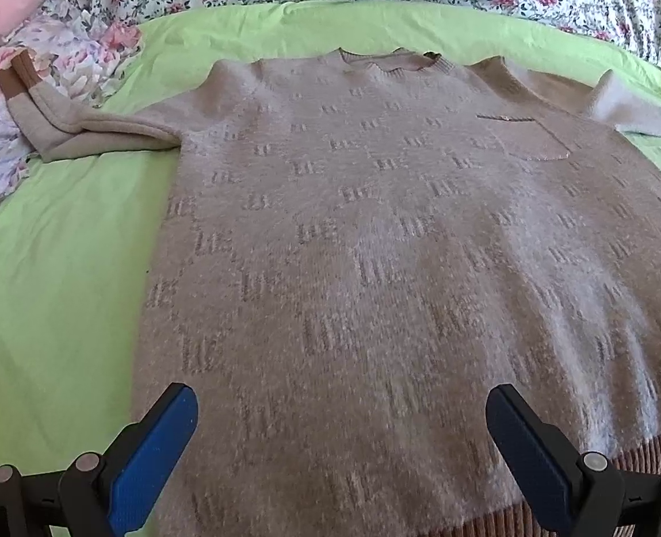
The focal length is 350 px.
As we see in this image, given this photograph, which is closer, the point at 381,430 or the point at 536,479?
the point at 536,479

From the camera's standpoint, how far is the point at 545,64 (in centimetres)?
47.7

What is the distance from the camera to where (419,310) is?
189mm

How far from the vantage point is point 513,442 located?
8.0cm

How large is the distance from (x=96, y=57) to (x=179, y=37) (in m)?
0.152

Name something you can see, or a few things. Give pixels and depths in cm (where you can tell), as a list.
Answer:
- green sheet [14, 300]
- beige knit sweater [406, 254]: 21.6 cm

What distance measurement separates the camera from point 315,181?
27.0 cm

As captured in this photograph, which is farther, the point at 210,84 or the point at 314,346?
the point at 210,84

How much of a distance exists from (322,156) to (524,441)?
0.267 metres

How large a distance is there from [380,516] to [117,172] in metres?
0.378

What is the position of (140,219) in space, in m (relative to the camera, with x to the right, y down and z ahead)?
(-0.163, -0.043, 0.272)

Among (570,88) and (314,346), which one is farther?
(570,88)

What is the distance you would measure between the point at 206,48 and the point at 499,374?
604 millimetres

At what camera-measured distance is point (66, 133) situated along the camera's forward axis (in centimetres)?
36.7

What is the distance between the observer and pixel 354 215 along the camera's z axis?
0.793 ft

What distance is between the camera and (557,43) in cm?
51.1

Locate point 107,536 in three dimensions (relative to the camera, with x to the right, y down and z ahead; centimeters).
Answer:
(-4.1, 4.7, 4.1)

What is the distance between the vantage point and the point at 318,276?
0.680 ft
